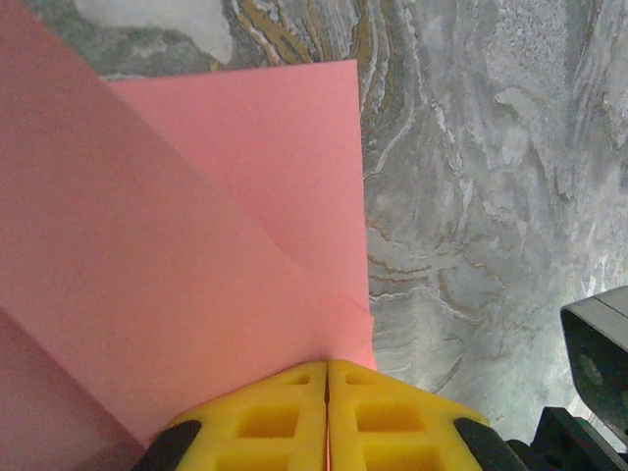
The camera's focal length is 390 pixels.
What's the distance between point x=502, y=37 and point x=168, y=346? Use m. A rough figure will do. 0.13
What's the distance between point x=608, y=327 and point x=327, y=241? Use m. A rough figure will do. 0.09
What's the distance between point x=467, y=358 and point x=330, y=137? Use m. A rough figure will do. 0.12
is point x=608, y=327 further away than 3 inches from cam yes
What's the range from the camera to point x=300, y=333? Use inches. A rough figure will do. 3
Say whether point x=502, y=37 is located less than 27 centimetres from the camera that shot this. yes
